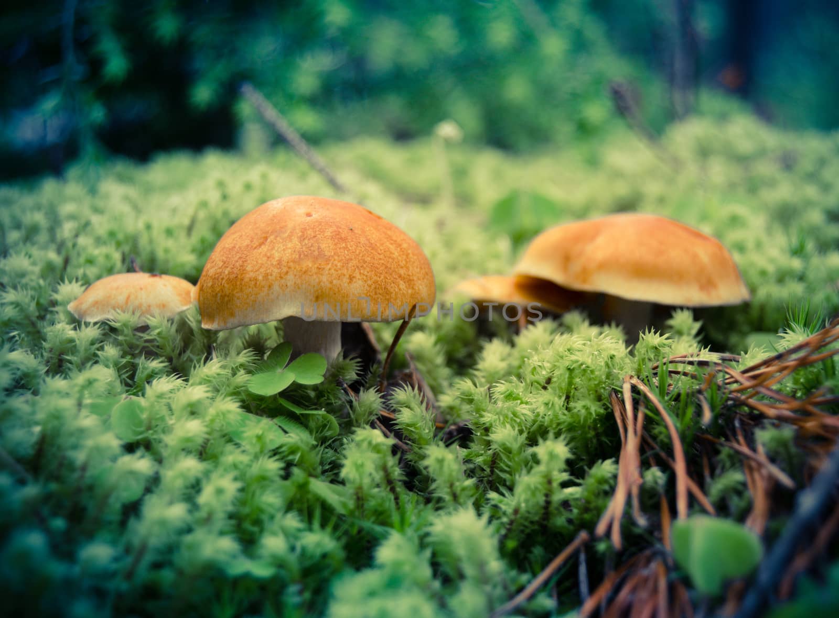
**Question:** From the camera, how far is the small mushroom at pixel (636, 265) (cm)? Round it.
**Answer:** Approximately 16 cm.

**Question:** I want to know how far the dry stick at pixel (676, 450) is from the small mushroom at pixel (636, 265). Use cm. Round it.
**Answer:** Best guess: 6 cm.

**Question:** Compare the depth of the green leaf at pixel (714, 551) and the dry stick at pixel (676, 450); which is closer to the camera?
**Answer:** The green leaf, I think.

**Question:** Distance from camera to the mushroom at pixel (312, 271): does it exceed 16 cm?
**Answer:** No

